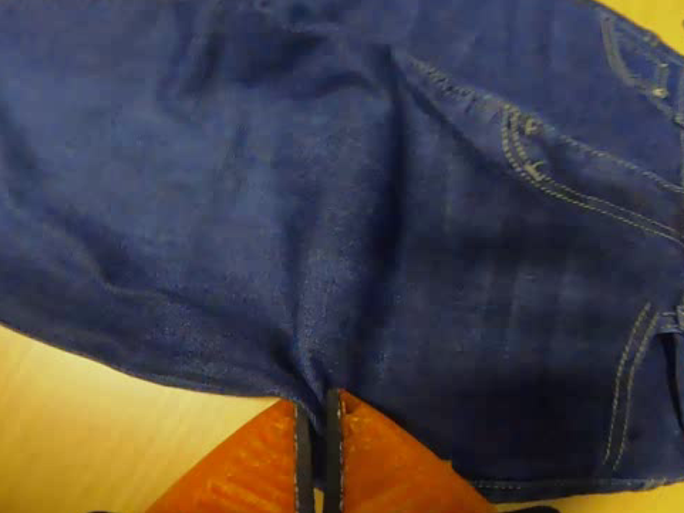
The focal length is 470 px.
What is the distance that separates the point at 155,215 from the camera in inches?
6.95

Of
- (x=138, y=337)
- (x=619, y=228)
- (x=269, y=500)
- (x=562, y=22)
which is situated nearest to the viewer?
(x=269, y=500)

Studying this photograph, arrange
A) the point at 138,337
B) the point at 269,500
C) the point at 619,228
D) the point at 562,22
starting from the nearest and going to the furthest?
the point at 269,500 < the point at 138,337 < the point at 619,228 < the point at 562,22

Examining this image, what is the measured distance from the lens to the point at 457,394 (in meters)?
0.165

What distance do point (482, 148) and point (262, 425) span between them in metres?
0.158

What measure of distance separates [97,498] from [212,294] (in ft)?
0.364

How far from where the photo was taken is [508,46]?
0.719 ft

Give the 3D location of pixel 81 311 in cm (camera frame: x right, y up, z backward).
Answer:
(-10.3, -2.8, -16.2)

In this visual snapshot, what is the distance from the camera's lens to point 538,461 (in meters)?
0.160

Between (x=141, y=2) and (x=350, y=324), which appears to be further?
(x=141, y=2)

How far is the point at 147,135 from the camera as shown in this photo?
0.604 feet

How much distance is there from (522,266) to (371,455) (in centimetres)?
11.3

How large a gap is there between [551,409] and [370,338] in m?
0.085

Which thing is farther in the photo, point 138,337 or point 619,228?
point 619,228

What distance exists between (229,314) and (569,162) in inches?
6.80

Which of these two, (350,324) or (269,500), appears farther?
(350,324)

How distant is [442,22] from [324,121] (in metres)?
0.107

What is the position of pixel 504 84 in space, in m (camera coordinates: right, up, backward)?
(0.085, 0.098, -0.209)

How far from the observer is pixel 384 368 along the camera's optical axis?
0.165m

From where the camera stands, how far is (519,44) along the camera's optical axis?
0.725 ft

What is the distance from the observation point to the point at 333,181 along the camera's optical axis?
0.182 m

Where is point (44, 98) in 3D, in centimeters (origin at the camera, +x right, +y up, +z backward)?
(-15.1, 8.8, -18.5)

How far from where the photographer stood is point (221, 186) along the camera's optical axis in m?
0.182
